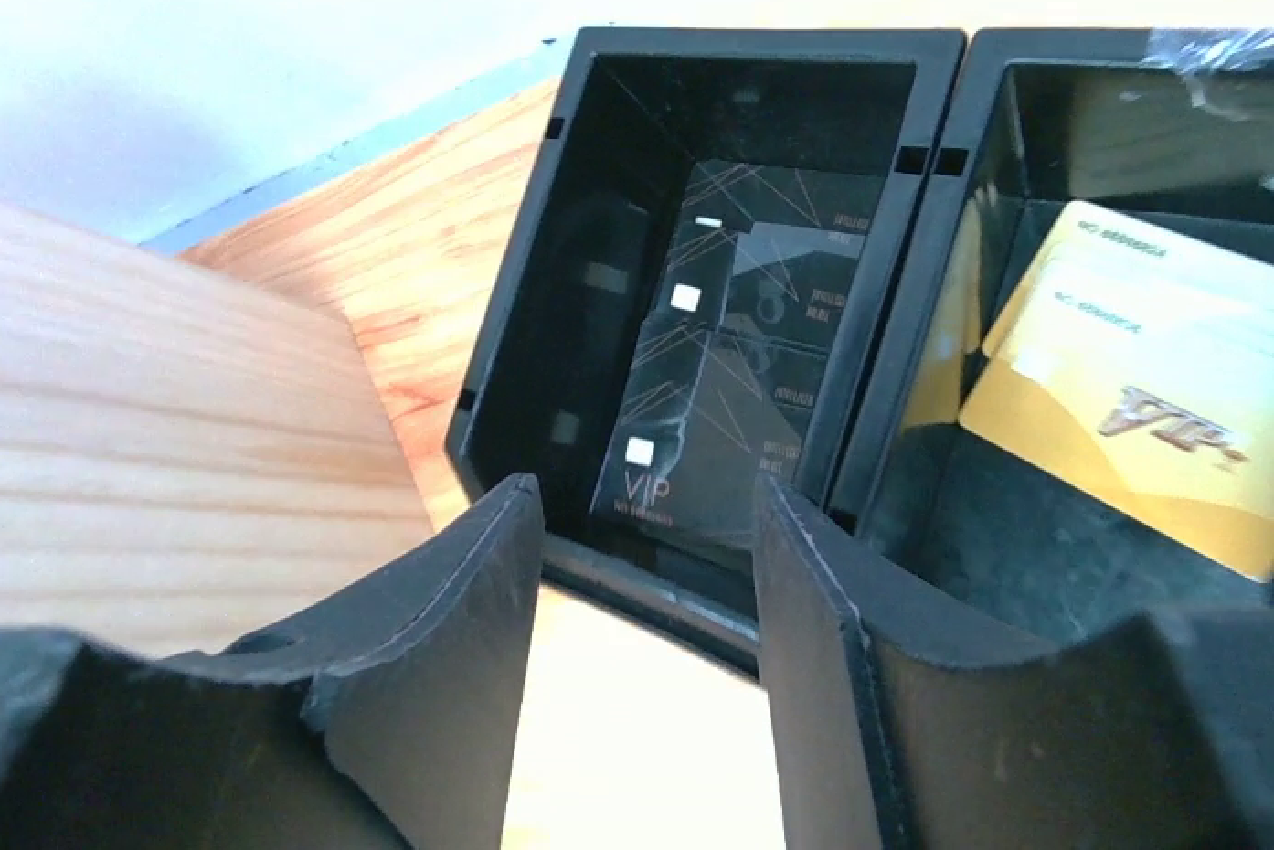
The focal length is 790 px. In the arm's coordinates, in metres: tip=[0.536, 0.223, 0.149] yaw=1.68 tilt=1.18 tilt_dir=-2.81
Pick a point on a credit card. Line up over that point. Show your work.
Credit card: pixel (1192, 430)
Going straight down, the gripper lands at: (821, 544)
Gap right in the picture ≈ 0.106 m
Gap up in the picture ≈ 0.026 m
Picture right, in the arm's axes = (cos(yaw), sin(yaw)) = (cos(1.68), sin(1.68)) = (-0.109, 0.994)
Picture up, in the arm's axes = (-sin(yaw), cos(yaw)) = (-0.994, -0.109)
Move = gap right × picture right + gap up × picture up = 0.106 × (-0.109, 0.994) + 0.026 × (-0.994, -0.109) = (-0.037, 0.103) m
Target = tip + move = (0.536, 0.223) + (-0.037, 0.103) = (0.499, 0.326) m
Distance to move = √((-0.037)² + 0.103²) = 0.109 m
Already lined up (within 0.02 m)? 0.109 ≥ 0.02, so no
